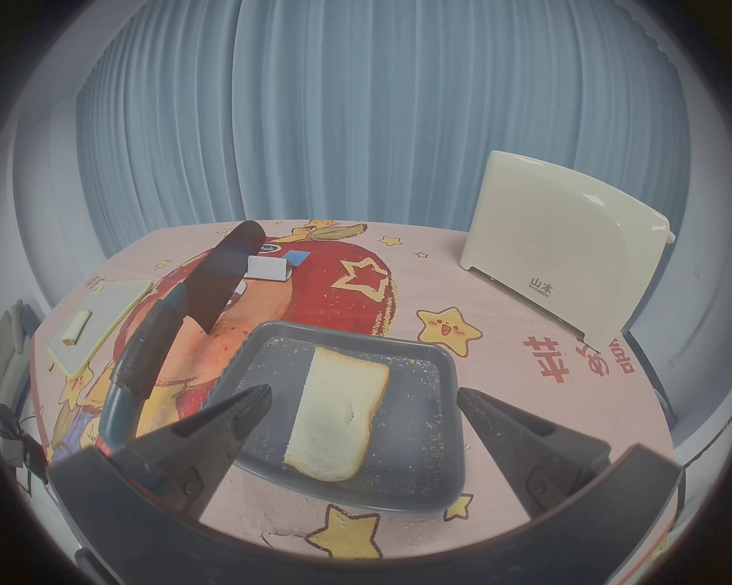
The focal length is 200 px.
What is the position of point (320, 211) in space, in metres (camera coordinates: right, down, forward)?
(-0.221, -0.395, 0.915)

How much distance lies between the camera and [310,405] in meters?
0.107

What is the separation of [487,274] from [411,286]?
106 millimetres

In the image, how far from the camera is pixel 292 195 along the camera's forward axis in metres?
0.885

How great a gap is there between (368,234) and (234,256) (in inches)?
9.29

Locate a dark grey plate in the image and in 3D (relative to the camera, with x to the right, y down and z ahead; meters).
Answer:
[428, 471], at (0.032, 0.094, 0.081)

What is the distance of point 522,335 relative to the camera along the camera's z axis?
0.546ft

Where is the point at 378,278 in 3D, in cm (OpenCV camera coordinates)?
(1.4, -1.8, 24.2)

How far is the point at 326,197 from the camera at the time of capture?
2.845ft

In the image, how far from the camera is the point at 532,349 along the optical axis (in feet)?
0.498

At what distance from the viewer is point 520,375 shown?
132 millimetres

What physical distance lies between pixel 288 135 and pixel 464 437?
108.9cm

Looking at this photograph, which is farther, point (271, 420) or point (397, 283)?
point (397, 283)

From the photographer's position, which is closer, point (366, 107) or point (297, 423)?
point (297, 423)

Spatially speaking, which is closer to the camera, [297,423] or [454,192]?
[297,423]

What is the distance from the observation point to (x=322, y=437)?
0.302 ft

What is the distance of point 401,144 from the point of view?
27.10 inches

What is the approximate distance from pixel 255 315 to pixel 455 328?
0.192 m
